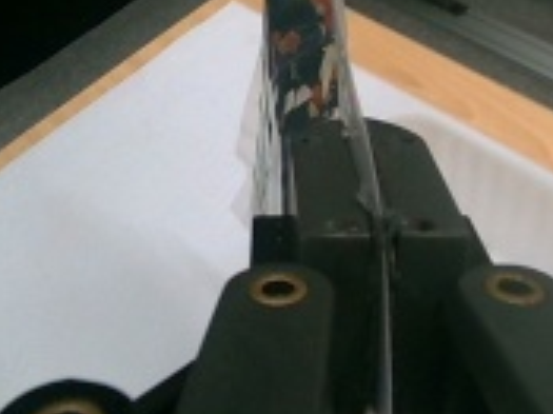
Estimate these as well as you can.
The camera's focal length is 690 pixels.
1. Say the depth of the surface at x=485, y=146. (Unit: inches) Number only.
14.7
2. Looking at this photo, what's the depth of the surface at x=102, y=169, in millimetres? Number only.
529
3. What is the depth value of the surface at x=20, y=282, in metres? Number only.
0.483
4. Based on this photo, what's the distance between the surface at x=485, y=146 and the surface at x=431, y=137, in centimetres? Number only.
3.2
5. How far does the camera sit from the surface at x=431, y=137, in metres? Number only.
0.392
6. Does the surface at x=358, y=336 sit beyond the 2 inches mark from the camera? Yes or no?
Yes
